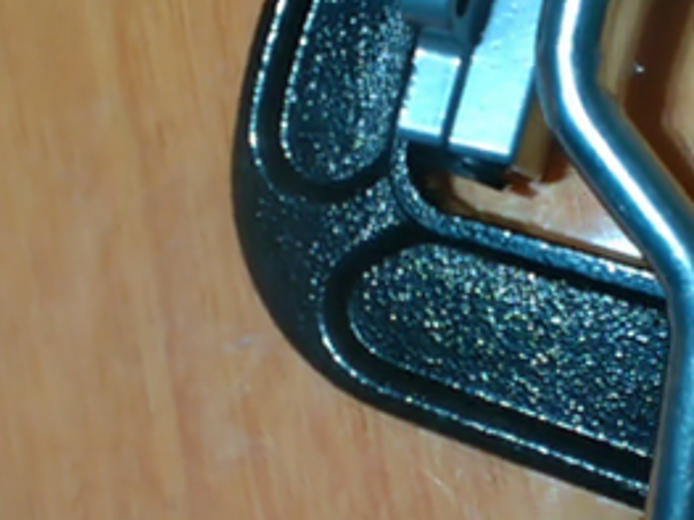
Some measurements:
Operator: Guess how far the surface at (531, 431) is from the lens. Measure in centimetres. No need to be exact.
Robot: Close to 23 centimetres.
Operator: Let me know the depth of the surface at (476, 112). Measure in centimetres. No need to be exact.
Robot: The depth is 21 centimetres.
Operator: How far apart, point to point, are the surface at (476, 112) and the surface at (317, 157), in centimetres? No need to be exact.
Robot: Around 4 centimetres, point to point.
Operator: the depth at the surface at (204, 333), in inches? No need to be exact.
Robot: 11 inches, roughly.
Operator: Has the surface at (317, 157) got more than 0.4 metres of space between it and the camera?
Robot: No.
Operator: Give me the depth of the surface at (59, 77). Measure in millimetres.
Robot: The depth is 284 millimetres.
